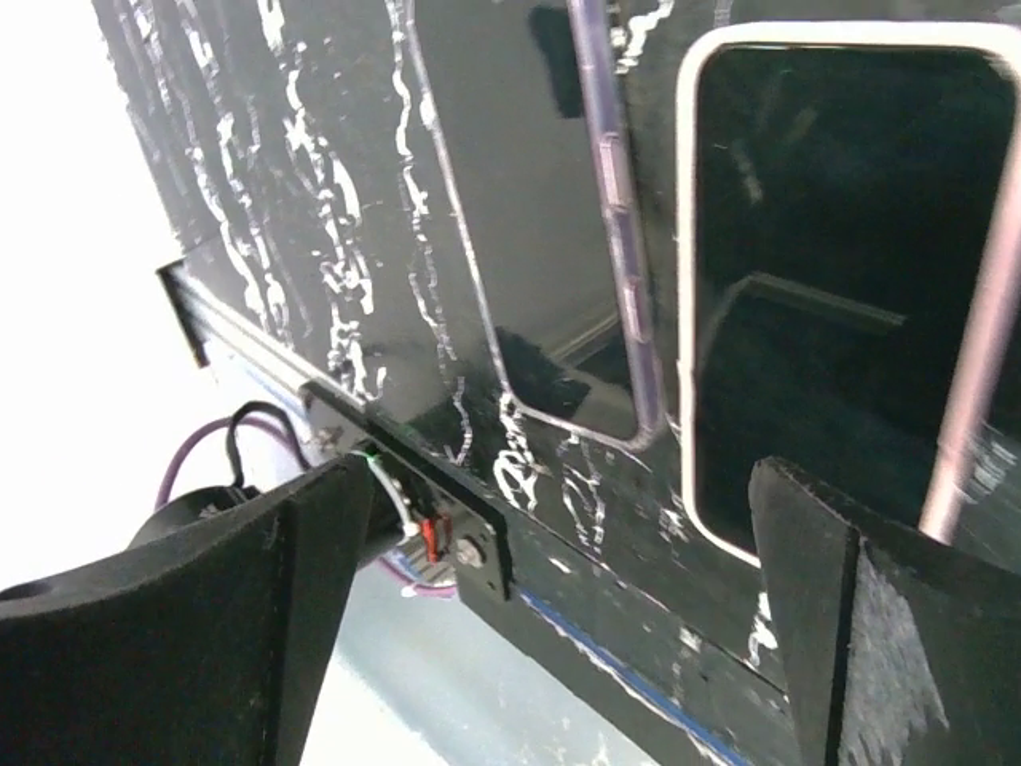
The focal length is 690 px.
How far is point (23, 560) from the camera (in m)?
0.573
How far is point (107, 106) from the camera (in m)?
0.482
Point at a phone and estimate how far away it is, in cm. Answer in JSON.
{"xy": [873, 128], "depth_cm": 13.6}
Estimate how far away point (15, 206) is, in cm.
47.6
